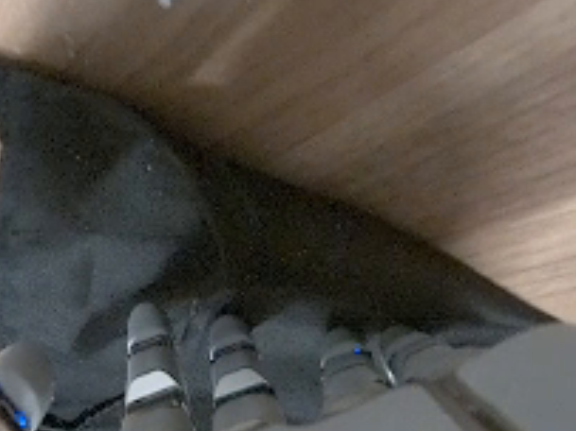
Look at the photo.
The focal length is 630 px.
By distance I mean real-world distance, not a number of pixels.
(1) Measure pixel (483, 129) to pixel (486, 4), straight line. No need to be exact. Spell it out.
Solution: one inch
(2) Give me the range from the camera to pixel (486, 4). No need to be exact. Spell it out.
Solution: five inches
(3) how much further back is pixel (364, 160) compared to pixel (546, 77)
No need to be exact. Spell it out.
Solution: one inch
